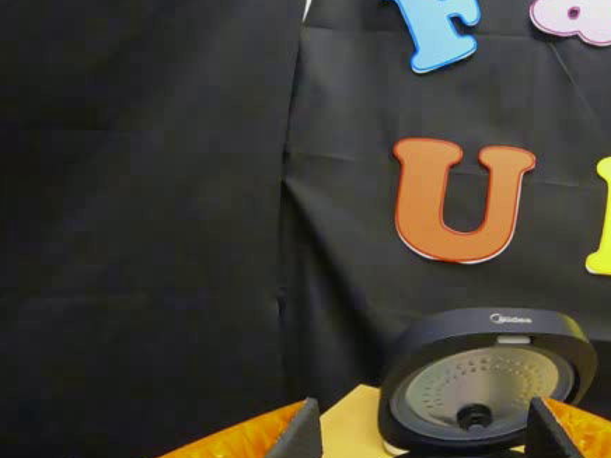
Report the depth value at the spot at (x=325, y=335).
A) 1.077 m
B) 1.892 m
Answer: A)
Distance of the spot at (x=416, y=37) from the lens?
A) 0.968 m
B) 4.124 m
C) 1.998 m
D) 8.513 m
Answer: A)
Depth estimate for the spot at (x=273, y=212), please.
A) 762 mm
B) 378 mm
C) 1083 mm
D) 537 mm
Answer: C)
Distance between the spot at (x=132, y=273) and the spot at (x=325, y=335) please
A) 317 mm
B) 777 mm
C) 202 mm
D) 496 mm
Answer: D)
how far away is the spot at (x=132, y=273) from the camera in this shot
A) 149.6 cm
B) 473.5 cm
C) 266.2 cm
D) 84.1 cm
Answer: D)
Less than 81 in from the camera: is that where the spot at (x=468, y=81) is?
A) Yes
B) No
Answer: A)
